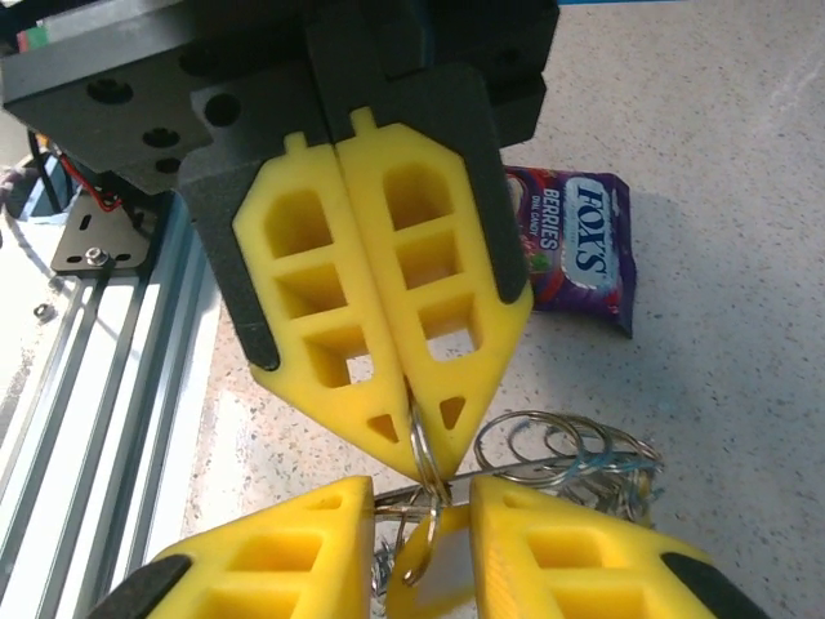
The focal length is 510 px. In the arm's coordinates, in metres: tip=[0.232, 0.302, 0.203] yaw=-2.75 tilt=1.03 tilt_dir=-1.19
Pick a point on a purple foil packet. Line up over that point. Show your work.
Purple foil packet: pixel (571, 213)
Spot straight below the gripper: (421, 502)
Offset right in the picture ≈ 0.106 m
Offset up in the picture ≈ 0.221 m
Picture right, in the arm's axes = (cos(yaw), sin(yaw)) = (cos(-2.75), sin(-2.75)) = (-0.924, -0.382)
Picture up, in the arm's axes = (-sin(yaw), cos(yaw)) = (0.382, -0.924)
Move = offset right × picture right + offset up × picture up = 0.106 × (-0.924, -0.382) + 0.221 × (0.382, -0.924) = (-0.014, -0.245) m
New position = tip + move = (0.232, 0.302) + (-0.014, -0.245) = (0.218, 0.057) m
Length of the move = √((-0.014)² + (-0.245)²) = 0.245 m
Lined up already (within 0.02 m)? 0.245 ≥ 0.02, so no
